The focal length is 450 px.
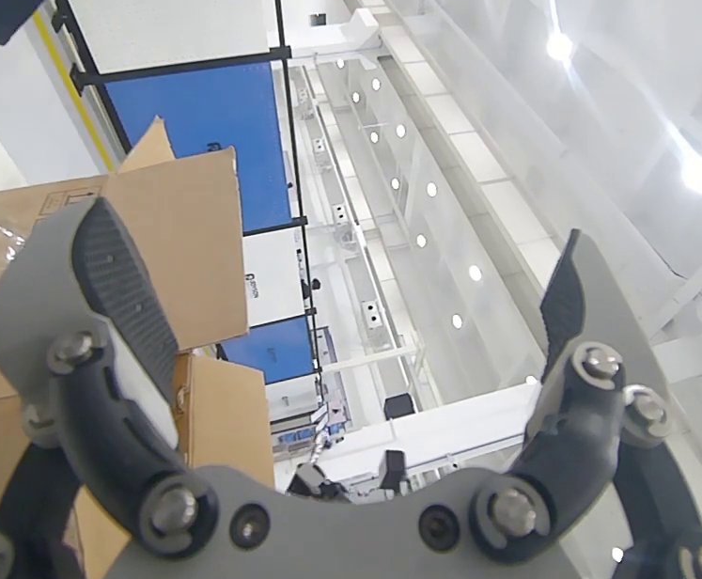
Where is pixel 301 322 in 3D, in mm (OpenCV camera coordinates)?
(-485, 321, 4540)

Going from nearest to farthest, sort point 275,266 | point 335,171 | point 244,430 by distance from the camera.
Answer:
point 244,430
point 275,266
point 335,171

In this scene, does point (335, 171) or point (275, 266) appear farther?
point (335, 171)

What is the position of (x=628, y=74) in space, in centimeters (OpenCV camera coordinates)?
(205.0, -156.2, 307.9)

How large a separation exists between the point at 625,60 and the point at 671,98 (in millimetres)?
458

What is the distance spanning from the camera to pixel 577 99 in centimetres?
370.4

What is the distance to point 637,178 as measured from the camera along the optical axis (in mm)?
3407

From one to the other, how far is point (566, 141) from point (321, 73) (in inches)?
183.58

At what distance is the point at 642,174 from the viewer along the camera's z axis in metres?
3.346

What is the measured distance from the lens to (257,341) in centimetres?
460.4

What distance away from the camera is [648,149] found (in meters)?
3.208

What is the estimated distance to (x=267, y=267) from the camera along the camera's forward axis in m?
3.992

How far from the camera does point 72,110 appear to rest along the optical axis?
2.202 meters

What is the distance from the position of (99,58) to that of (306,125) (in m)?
5.112

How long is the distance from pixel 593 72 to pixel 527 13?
1.002 m

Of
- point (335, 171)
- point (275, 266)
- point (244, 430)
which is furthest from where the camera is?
point (335, 171)

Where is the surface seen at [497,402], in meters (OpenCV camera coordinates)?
(1.290, 0.987, 4.187)

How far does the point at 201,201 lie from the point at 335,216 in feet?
21.456

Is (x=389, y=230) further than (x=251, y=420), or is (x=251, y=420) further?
(x=389, y=230)

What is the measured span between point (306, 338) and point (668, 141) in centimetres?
352.4

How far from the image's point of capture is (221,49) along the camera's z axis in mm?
2320

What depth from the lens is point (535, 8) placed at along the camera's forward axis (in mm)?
3782
